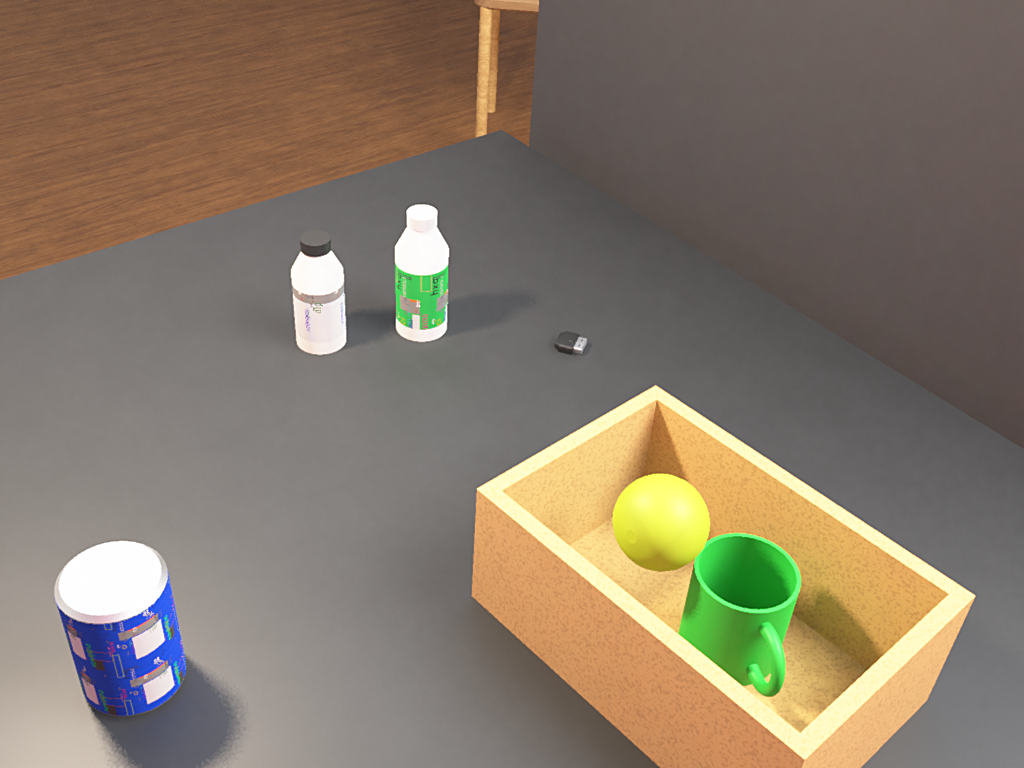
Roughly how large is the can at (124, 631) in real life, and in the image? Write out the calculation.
Physical span ~ 12.5 cm
Edge pixels: (99, 545), (148, 710)
Span in pixels = sqrt((148 - 99)**2 + (710 - 545)**2) = 172 px
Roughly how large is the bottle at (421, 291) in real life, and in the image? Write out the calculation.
Physical span ~ 14.5 cm
Edge pixels: (421, 205), (421, 340)
Span in pixels = 340 - 205 = 135 px
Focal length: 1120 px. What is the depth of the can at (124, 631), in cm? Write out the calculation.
Distance from the camera = focal length * physical span / span in pixels = 1120 * 12.5 / 172 = 81.4 cm
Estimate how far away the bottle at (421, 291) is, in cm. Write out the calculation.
Distance from the camera = focal length * physical span / span in pixels = 1120 * 14.5 / 135 = 120.3 cm
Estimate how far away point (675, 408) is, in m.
0.926
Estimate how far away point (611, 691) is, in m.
0.807
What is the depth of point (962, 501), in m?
1.033
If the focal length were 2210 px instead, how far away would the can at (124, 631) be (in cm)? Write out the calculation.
Distance from the camera = focal length * physical span / span in pixels = 2210 * 12.5 / 172 = 160.6 cm
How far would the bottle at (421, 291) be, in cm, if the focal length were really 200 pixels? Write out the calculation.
Distance from the camera = focal length * physical span / span in pixels = 200 * 14.5 / 135 = 21.5 cm
